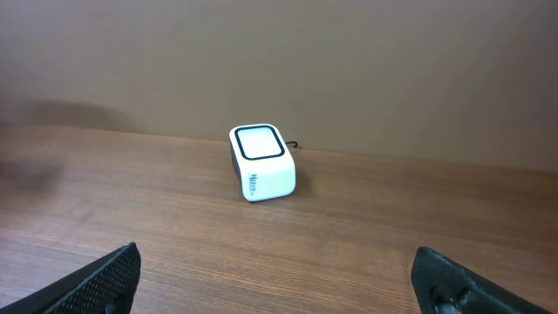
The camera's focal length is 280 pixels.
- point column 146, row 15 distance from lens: 589 millimetres
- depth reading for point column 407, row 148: 589 millimetres
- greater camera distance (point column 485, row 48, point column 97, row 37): point column 97, row 37
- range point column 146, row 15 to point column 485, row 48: 651 millimetres
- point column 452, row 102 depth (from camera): 530 millimetres
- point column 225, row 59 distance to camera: 593 millimetres
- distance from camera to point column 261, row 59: 576 millimetres
